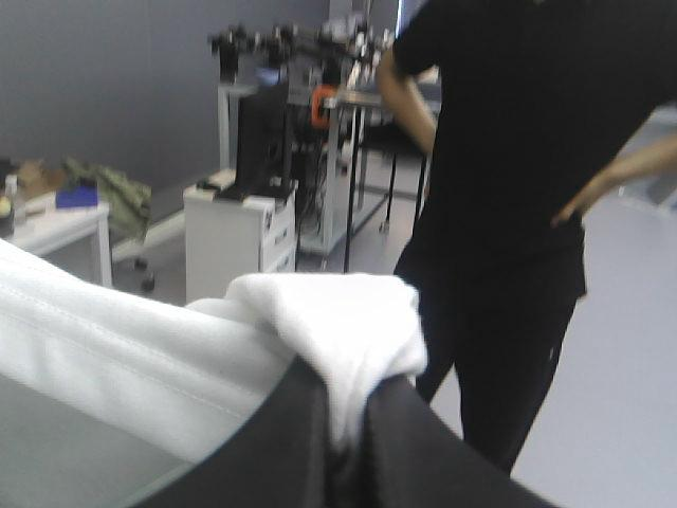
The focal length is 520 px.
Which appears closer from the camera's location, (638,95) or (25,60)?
(638,95)

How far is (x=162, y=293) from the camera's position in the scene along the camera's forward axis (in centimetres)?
284.1

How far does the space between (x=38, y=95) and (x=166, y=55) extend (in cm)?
96.9

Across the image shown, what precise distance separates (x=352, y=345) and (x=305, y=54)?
3564mm

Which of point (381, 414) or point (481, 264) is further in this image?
point (481, 264)

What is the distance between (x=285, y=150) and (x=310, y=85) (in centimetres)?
75.9

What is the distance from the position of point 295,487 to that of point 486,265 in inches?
41.44

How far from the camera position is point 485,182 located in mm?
1003

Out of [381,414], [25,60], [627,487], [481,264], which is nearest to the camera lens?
[381,414]

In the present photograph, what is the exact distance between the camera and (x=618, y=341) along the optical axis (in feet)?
8.28

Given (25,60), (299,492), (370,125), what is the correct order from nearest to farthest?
(299,492) < (25,60) < (370,125)

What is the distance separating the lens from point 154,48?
3.31m

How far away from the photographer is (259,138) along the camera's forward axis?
267.4 cm

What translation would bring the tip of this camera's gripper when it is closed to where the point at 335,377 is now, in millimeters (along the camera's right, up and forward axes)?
(-2, 5, -27)

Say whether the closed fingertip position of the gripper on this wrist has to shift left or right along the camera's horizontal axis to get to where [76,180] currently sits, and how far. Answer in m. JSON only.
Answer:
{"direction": "left", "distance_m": 1.284}

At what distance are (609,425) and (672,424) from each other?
0.854 ft

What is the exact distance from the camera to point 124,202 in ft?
9.32

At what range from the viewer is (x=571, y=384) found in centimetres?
219.7

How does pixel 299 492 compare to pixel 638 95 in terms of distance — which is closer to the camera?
pixel 299 492

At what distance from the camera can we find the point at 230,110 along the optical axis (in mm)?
3402

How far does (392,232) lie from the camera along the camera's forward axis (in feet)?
12.62

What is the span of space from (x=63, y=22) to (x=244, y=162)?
1.20 meters

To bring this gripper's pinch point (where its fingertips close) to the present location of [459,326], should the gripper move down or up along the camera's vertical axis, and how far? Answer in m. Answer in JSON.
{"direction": "down", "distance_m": 0.183}

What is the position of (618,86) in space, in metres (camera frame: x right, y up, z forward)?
(0.447, 0.228, 0.838)

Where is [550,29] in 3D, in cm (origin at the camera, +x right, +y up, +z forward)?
(34.3, 32.3, 84.8)

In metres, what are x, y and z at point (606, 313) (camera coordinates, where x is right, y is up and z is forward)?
(1.410, -0.439, 2.757)

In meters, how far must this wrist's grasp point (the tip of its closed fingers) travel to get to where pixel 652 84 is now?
0.91
